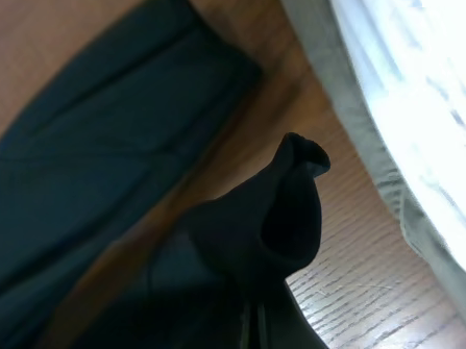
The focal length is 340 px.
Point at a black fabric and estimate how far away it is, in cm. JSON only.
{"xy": [105, 140], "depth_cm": 25.0}
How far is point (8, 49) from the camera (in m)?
0.261
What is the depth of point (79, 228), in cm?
25.9
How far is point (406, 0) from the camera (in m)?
0.184
